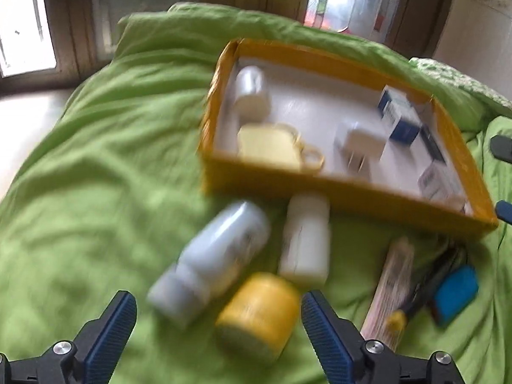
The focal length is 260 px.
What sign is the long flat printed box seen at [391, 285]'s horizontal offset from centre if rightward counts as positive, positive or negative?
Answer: Positive.
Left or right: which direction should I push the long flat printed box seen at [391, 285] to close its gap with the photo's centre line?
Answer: Left.
